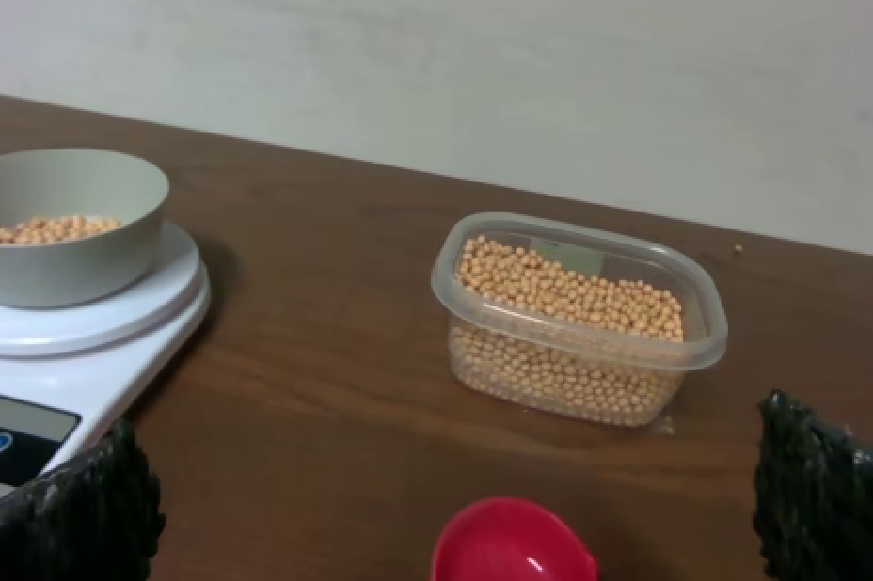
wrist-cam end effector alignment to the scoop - Right: 0.029 meters and down: 0.146 meters.
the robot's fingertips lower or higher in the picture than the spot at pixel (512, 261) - Lower.
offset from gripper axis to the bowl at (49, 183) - Left: 0.239 meters and down: 0.041 meters.
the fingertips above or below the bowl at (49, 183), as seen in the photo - Below.
